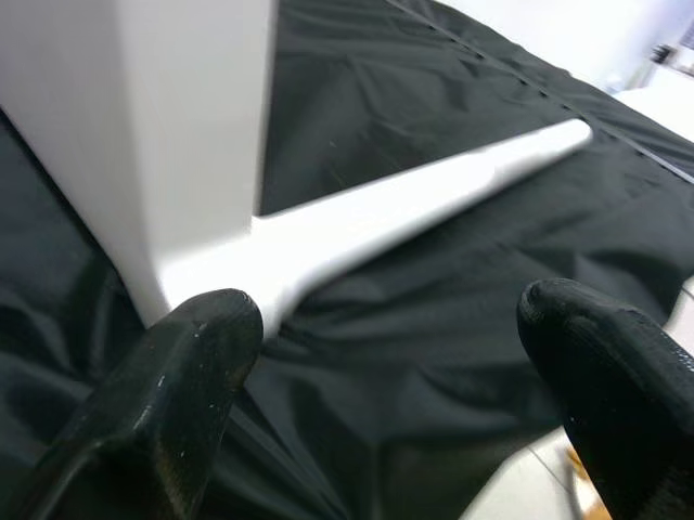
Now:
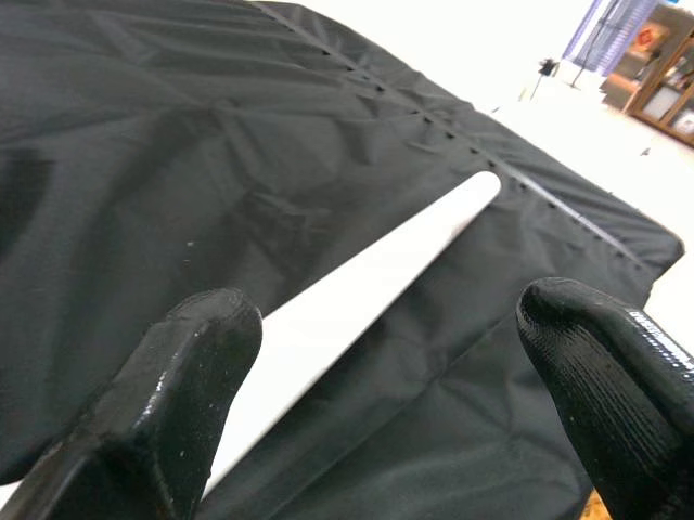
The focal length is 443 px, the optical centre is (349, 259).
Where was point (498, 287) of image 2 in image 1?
[577, 202]
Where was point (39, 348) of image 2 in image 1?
hidden
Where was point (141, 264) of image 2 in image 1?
[301, 152]
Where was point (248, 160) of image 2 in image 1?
[371, 98]
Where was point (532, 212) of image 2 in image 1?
[618, 157]
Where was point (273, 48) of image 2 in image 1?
[387, 22]
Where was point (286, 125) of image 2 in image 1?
[400, 76]
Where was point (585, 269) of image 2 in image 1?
[666, 204]
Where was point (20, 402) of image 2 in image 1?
hidden
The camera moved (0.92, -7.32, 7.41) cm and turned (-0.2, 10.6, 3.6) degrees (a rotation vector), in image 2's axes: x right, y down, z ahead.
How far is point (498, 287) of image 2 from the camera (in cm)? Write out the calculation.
In image 1: (577, 202)
Lens distortion: small
With the camera's turn undone = (577, 202) rotated by (0.2, -10.6, -3.6) degrees = (478, 194)
Disparity in y = 194 - 287 = -93 px
Pixels from centre = 194 - 259 = -65 px
Depth = (focal length * move down - pixels from centre * move ahead) / disparity = (443 * (-7.32) - (-65) * 7.41) / (-93) = (-3242.76 - (-481.65)) / (-93) = -2761.11 / (-93) = 29.7 cm
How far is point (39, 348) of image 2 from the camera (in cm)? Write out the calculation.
In image 1: hidden, so can't triangulate
Depth ~ 17.2 cm
